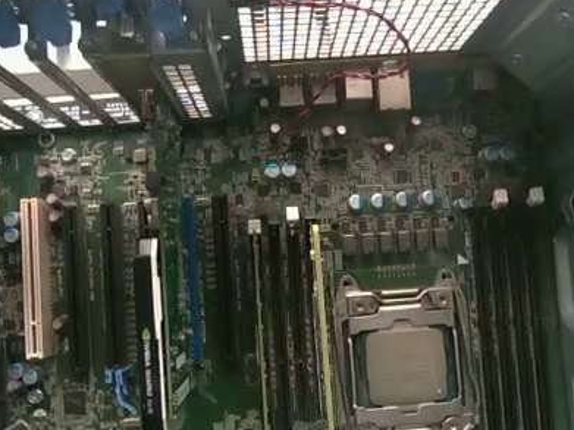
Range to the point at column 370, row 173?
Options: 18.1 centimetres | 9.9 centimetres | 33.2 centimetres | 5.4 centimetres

33.2 centimetres

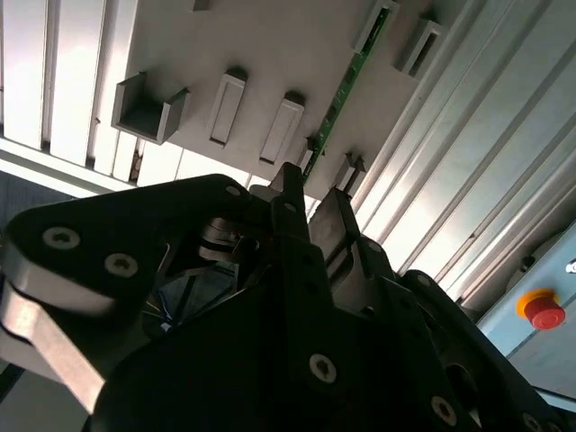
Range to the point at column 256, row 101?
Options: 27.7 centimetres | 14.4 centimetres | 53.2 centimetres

27.7 centimetres

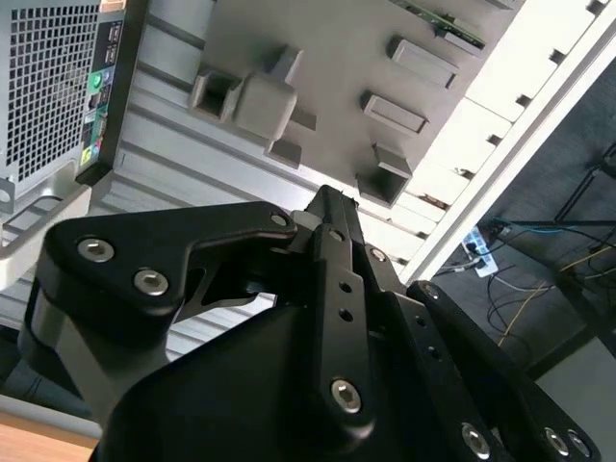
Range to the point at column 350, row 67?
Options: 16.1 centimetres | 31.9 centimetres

31.9 centimetres

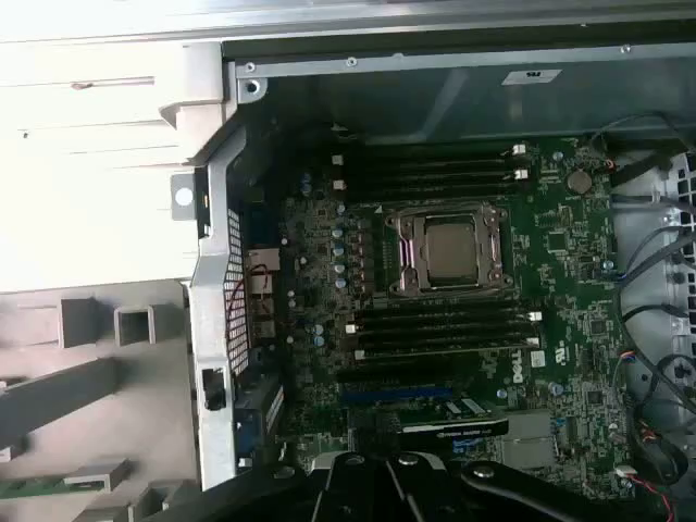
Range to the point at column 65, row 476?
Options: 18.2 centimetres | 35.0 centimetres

35.0 centimetres

